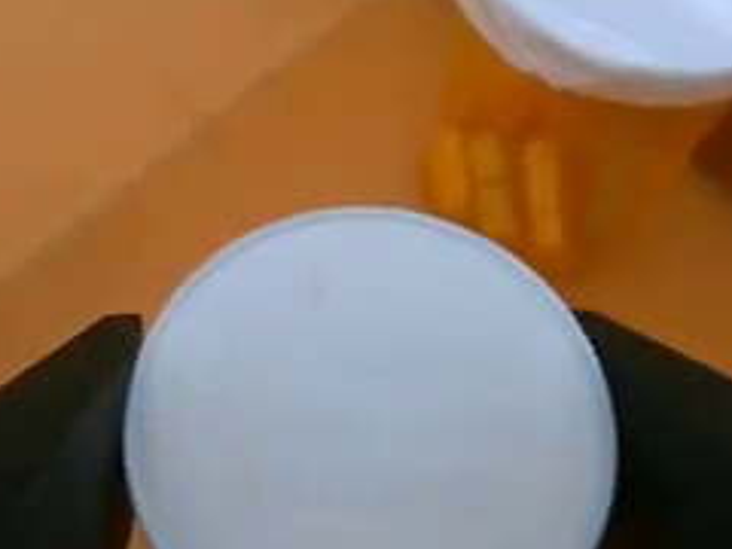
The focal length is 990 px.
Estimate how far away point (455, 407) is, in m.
0.091
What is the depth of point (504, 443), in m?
0.089
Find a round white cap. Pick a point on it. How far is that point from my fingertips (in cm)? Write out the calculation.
Where the fingertips would meet: at (343, 349), depth ≈ 10.9 cm
Round white cap: at (370, 449), depth ≈ 8.9 cm
Ahead = object depth − fingertip depth = 8.9 − 10.9 = -2.0 cm
Right of the fingertips ≈ 0.1 cm
Down from the fingertips ≈ 0.6 cm
Total distance = √(ahead² + right² + down²) = √((-2.0)² + 0.1² + 0.6²) = 2.1 cm
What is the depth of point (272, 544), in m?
0.086
